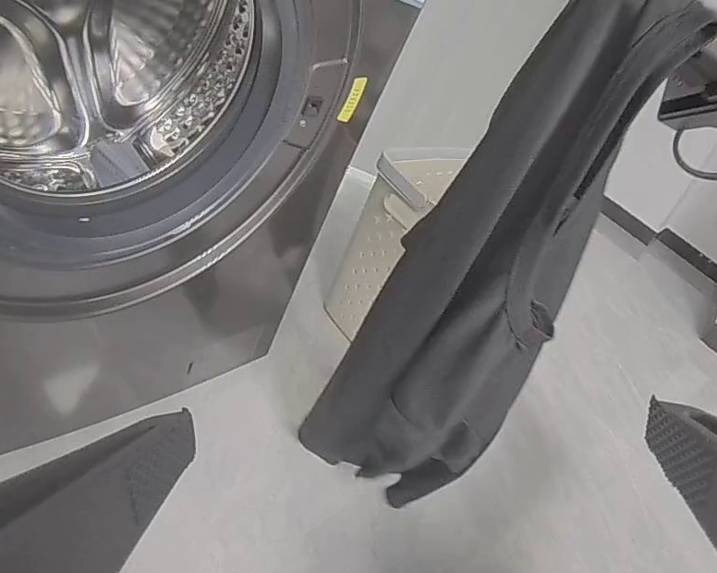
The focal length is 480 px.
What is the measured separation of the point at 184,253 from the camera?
0.511 metres

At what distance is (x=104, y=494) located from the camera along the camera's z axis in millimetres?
80

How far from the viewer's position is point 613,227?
2293 mm

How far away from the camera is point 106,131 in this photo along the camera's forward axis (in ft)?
2.015

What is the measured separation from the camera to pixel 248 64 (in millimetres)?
442

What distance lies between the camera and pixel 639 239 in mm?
2325

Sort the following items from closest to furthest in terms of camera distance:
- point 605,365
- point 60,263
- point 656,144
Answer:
1. point 60,263
2. point 605,365
3. point 656,144

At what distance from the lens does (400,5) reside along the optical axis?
0.440 meters

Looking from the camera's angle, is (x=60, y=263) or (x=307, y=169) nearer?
(x=60, y=263)

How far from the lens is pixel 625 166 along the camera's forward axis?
2284 millimetres

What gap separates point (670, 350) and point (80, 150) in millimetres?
1734

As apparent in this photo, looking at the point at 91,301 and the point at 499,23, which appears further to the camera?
the point at 499,23

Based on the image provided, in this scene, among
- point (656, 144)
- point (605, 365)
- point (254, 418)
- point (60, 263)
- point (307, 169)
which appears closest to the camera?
point (60, 263)

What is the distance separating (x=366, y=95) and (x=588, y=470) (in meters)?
0.833

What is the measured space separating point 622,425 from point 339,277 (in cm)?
75.7

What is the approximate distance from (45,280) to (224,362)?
336 millimetres

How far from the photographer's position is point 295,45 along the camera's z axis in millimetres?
400

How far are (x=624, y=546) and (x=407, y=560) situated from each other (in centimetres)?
43.9

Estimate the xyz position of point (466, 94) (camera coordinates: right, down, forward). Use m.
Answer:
(0.365, -0.649, 1.522)

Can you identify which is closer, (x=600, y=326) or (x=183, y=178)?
(x=183, y=178)

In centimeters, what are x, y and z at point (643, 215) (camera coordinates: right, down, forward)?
(154.8, -33.3, 233.2)

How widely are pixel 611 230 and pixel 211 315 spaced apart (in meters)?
2.224

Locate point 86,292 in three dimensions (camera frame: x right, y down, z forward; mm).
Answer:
(-267, 15, 450)
